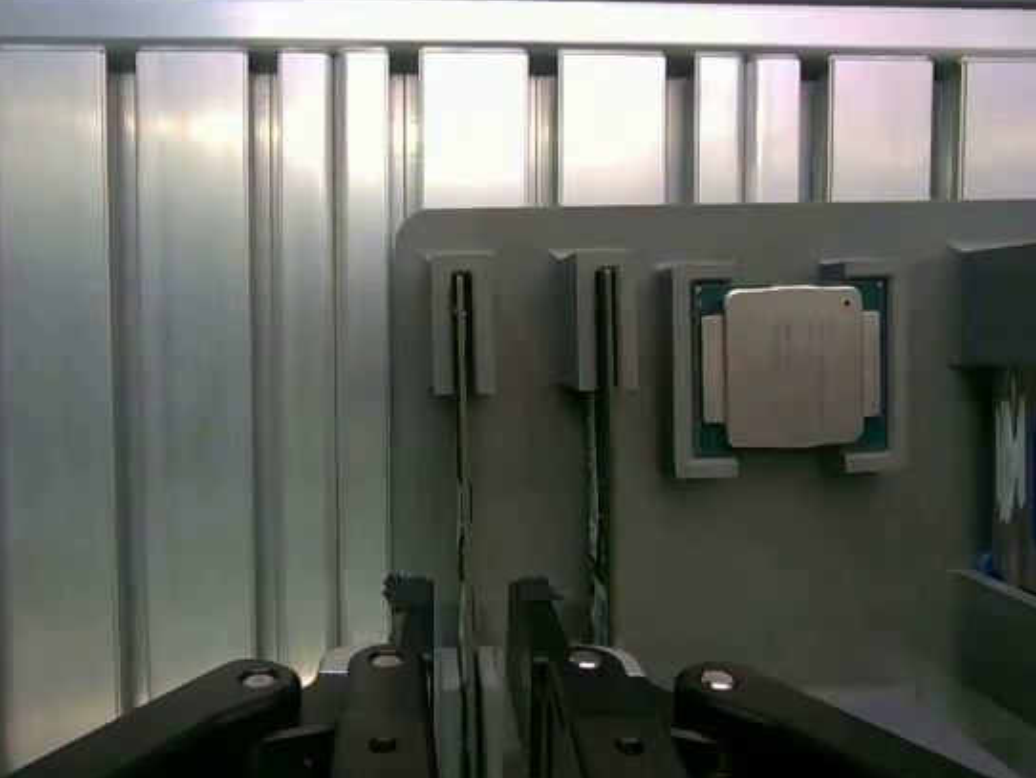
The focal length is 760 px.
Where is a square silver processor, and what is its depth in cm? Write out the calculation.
Location: (796, 383)
Opposite edges: (794, 287), (794, 448)
Span in the image = 448 - 287 = 161 px
Actual span ≈ 4.3 cm
Depth = focal length * actual span / span in the image = 760 * 4.3 / 161 = 20.3 cm
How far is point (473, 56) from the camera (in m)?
0.21
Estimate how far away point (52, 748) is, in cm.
21.8
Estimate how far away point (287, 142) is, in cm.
21.5
